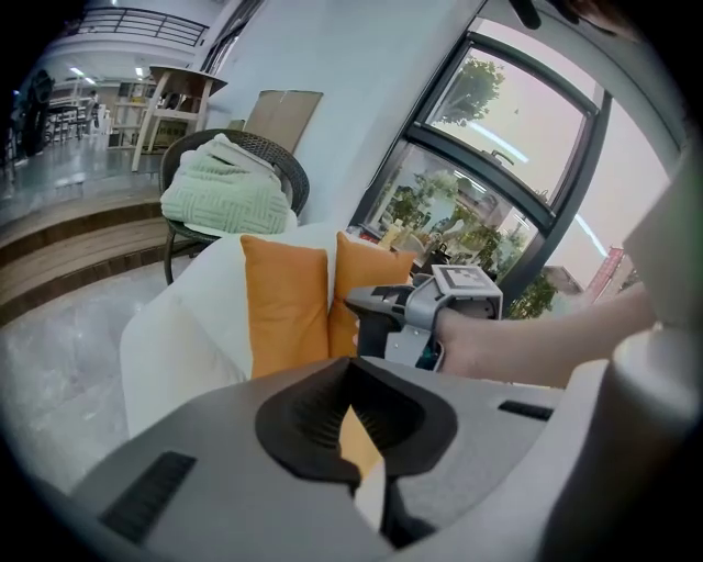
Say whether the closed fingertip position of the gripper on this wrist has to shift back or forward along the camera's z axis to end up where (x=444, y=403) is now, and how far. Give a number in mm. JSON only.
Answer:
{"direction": "back", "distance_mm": 60}

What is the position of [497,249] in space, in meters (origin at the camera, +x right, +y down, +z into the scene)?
(0.808, -0.142, 0.729)

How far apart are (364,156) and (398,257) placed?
549mm

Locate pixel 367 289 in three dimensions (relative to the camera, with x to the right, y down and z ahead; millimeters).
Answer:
(24, 18, 222)

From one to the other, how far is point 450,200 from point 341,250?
807mm

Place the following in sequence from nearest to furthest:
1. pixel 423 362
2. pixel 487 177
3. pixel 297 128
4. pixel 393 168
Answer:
pixel 423 362, pixel 487 177, pixel 297 128, pixel 393 168

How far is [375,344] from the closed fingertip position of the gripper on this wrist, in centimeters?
10.8

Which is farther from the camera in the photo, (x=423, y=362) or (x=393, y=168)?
(x=393, y=168)

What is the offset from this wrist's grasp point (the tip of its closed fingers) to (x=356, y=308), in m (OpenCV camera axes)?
(0.002, -0.006, 0.120)

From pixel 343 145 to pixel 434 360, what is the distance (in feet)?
2.582

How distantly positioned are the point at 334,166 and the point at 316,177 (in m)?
0.104

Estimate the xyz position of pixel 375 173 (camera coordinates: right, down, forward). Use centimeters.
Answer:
(13.6, -54.3, 80.0)

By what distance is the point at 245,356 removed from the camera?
303 mm

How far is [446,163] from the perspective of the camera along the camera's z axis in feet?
2.392

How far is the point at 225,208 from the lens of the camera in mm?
346

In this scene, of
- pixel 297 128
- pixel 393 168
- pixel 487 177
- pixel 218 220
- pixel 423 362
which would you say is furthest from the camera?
pixel 393 168

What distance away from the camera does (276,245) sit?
300 millimetres

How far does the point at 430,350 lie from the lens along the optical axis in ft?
0.452

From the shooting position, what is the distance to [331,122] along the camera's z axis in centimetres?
58.8

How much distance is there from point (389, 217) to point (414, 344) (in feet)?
3.187

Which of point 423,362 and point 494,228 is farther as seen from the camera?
point 494,228

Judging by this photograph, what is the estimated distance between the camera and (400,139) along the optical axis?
28.04 inches

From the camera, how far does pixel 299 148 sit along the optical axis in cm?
70.2

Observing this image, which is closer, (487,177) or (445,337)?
(445,337)

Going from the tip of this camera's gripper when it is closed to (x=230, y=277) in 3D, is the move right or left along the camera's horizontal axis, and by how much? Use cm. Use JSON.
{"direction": "left", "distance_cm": 26.4}

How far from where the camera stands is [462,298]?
146mm

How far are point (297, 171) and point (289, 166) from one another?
0.053 metres
